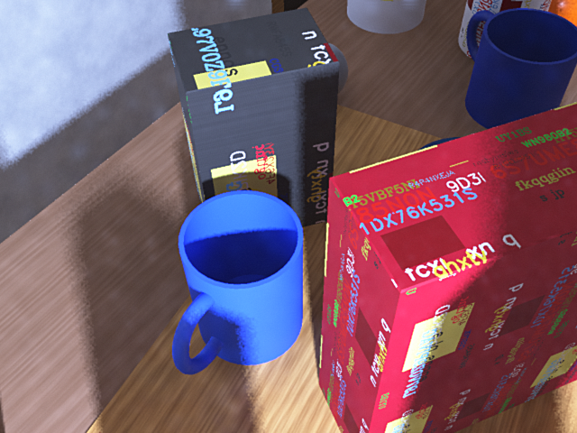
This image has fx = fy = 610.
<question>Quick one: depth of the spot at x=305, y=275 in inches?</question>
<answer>Estimated at 18.6 inches.</answer>
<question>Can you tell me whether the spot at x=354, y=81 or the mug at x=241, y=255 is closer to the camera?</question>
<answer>Closer: the mug at x=241, y=255</answer>
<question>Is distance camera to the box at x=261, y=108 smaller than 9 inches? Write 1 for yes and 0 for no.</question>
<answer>0</answer>
